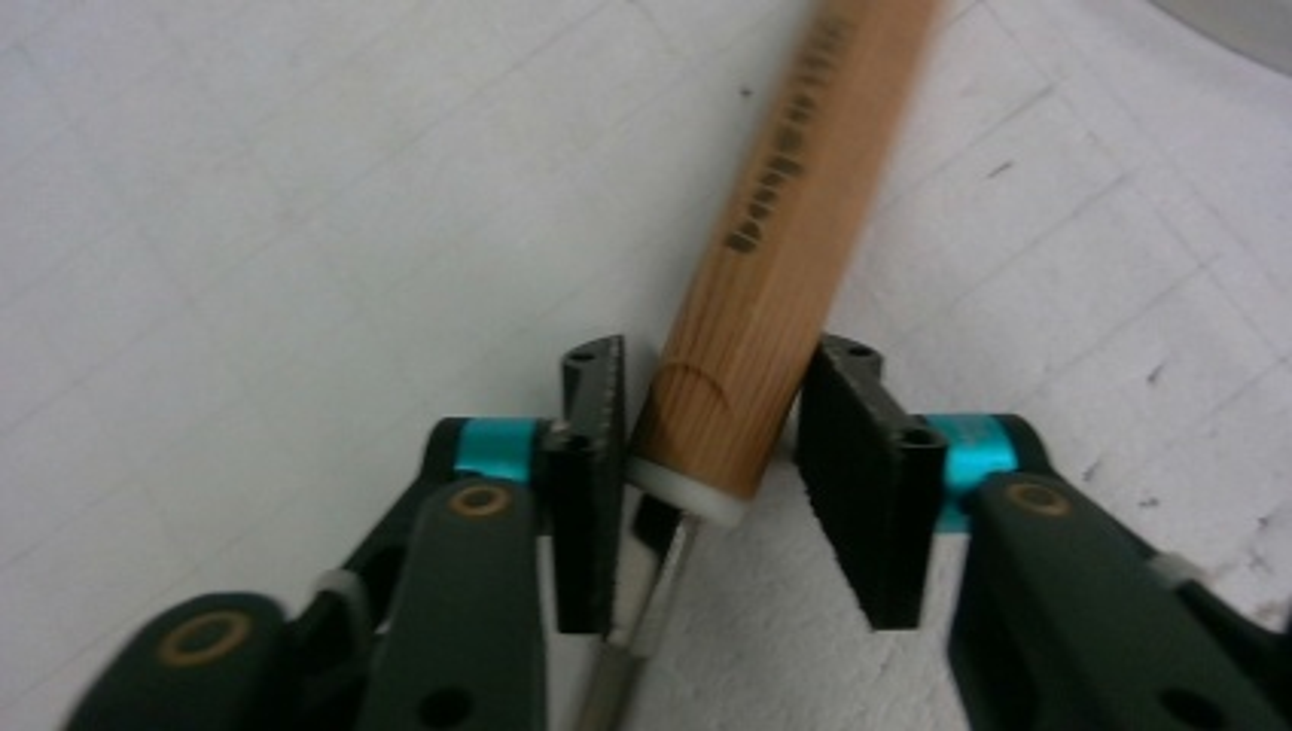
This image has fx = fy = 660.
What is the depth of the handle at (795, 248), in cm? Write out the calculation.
Real size ~ 1.7 cm
Endpoints: (719, 218), (843, 268)
Apparent size = sqrt((843 - 719)**2 + (268 - 218)**2) = 134 px
Distance = focal length * real size / apparent size = 660 * 1.7 / 134 = 8.4 cm
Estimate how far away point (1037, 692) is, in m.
0.053
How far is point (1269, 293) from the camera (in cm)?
10.5
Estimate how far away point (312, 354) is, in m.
0.112
